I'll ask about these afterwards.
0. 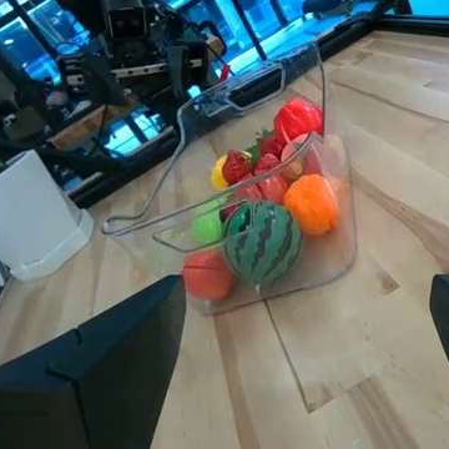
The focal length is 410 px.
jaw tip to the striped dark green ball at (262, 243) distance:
180 mm.
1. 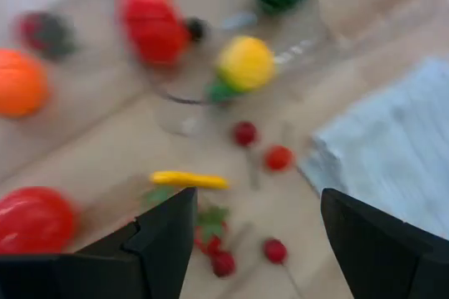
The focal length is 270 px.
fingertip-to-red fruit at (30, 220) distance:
166 mm.
